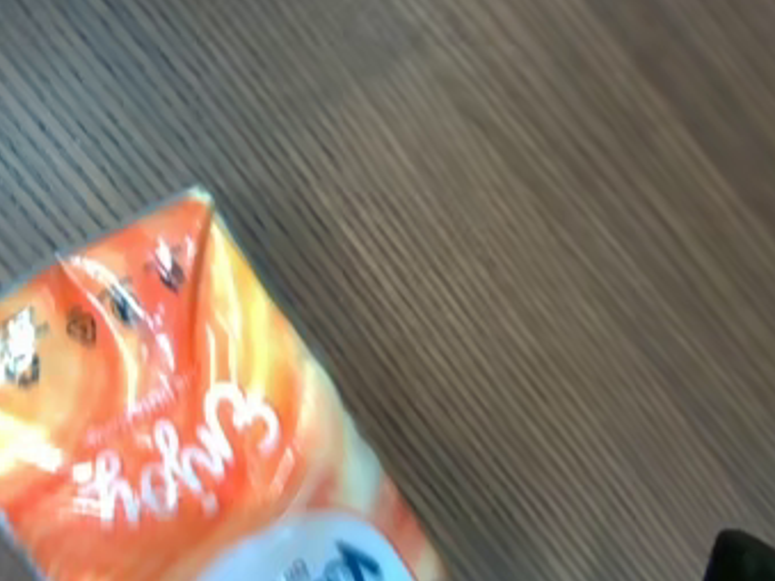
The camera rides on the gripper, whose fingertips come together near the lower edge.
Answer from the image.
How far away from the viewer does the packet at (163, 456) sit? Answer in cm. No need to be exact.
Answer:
11
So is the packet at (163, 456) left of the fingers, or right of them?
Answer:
left
